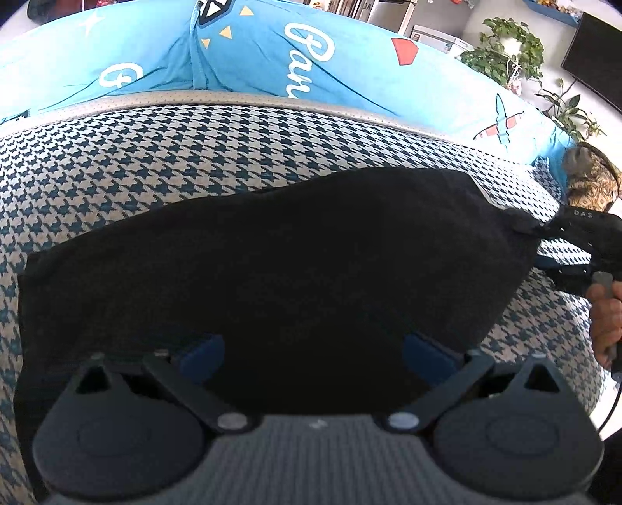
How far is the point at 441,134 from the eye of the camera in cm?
49.0

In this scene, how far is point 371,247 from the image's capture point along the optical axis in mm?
223

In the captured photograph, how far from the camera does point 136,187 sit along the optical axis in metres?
0.22

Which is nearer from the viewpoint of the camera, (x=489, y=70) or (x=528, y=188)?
(x=528, y=188)

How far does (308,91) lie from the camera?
1.330 ft

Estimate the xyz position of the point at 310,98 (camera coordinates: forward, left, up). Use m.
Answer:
(0.413, 0.010, 0.275)

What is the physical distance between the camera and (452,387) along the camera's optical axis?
7.1cm

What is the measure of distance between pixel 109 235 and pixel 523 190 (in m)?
0.66

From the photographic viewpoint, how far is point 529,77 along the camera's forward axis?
3.782ft

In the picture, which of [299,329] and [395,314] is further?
[395,314]

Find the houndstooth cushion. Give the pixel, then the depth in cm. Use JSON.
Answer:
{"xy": [156, 162], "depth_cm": 24.4}

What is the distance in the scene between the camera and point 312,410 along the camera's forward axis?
0.484 feet

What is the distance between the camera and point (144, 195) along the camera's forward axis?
218 millimetres

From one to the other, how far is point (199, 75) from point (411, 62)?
363 millimetres

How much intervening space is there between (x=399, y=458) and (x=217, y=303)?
0.14 meters

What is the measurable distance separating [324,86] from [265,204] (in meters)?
0.31

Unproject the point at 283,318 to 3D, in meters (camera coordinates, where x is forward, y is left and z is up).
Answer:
(0.176, 0.021, -0.031)

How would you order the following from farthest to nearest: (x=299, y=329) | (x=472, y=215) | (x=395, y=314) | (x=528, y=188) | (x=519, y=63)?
(x=519, y=63)
(x=528, y=188)
(x=472, y=215)
(x=395, y=314)
(x=299, y=329)
